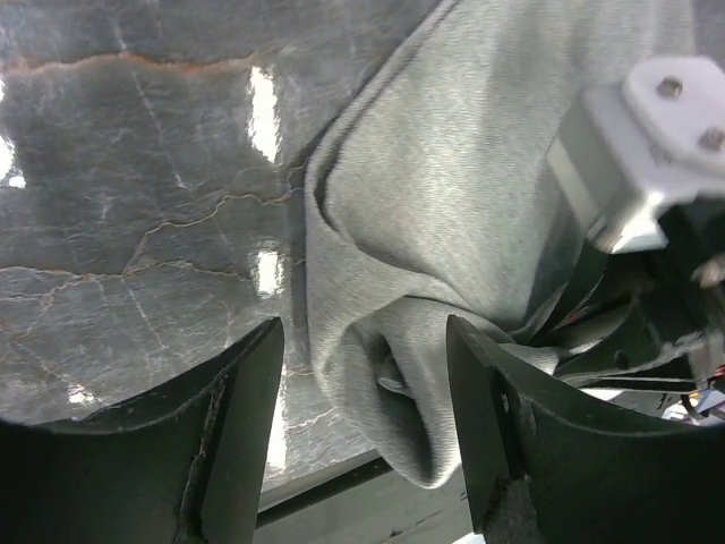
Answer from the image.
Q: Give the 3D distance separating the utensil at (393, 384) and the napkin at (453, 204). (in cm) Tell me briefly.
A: It's about 8.2 cm.
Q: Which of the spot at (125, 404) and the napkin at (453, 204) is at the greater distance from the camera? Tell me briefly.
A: My answer is the napkin at (453, 204).
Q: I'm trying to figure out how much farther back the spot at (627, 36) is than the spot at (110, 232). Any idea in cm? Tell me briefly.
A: Just about 6.6 cm.
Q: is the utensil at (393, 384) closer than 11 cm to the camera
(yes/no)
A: No.
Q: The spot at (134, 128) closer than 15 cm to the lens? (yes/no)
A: Yes.
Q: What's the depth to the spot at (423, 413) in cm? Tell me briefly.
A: It's about 19.1 cm away.
